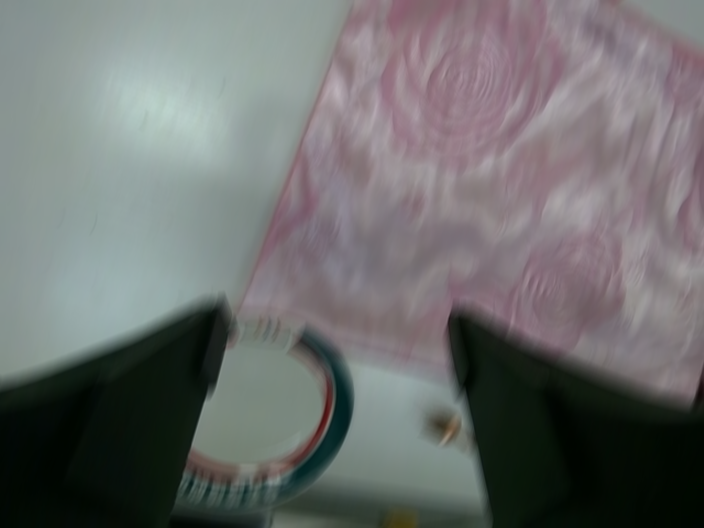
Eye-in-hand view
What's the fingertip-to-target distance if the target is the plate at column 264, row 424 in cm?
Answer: 31.8
